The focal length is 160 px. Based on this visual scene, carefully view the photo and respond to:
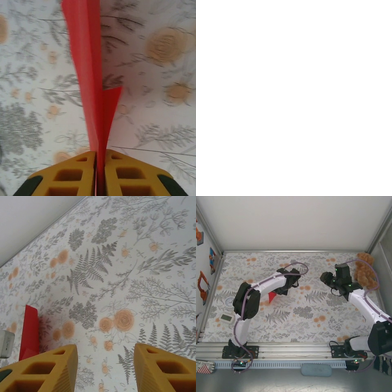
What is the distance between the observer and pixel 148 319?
26.2 cm

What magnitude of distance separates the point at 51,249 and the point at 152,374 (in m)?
0.475

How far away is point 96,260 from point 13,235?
414 millimetres

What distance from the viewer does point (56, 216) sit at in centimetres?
52.1

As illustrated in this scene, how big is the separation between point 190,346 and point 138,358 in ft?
0.577

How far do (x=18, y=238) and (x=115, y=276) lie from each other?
1.568 ft

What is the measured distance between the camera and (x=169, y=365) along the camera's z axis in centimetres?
7.2

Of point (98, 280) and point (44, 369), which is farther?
point (98, 280)

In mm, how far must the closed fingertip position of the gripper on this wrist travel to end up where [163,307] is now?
186

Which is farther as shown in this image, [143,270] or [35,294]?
[35,294]

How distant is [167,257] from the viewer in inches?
10.23

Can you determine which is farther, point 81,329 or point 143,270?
point 81,329

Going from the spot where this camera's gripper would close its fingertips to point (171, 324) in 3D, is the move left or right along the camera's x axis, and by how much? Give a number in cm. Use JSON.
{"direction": "right", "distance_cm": 10.7}

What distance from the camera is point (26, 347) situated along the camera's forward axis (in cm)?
35.9

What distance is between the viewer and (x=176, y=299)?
240mm

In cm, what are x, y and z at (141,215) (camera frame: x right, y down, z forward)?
(8.4, -15.2, 30.7)

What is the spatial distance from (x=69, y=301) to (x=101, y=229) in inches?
7.20

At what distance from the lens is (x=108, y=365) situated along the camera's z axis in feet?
0.962

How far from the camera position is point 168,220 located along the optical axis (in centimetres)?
27.1

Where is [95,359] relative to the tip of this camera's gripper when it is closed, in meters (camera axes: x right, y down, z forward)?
(-0.010, 0.095, 0.220)

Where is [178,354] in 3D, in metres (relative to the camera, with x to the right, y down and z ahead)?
(0.117, 0.087, 0.225)

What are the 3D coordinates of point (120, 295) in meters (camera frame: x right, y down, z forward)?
(0.042, 0.002, 0.305)

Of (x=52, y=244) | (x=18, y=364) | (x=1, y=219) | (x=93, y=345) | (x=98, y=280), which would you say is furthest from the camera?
(x=1, y=219)

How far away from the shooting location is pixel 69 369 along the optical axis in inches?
3.04

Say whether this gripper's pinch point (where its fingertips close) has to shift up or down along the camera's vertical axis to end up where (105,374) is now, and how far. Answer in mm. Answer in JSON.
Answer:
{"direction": "down", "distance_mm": 113}

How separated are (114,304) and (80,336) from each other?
0.108m

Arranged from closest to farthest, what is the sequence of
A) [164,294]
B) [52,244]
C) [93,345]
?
1. [164,294]
2. [93,345]
3. [52,244]
